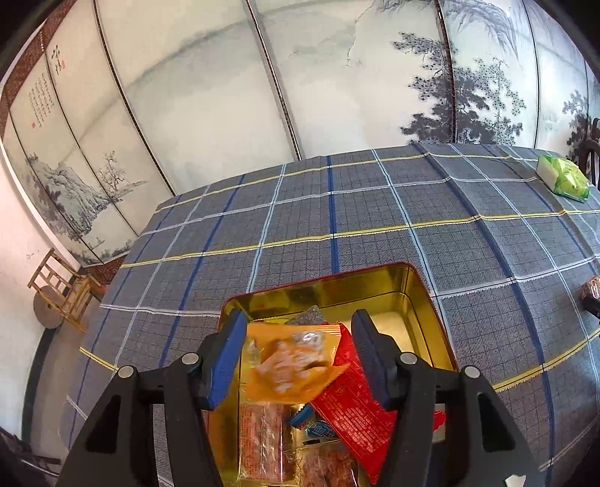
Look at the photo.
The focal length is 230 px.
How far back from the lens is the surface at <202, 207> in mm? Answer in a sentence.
The distance between the camera and the surface at <202, 207> comes out to 466 mm.
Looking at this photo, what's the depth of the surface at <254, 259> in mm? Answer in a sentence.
The camera sees the surface at <254, 259> at a depth of 302 mm.
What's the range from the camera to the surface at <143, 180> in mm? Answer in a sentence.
The surface at <143, 180> lies at roughly 725 mm from the camera.
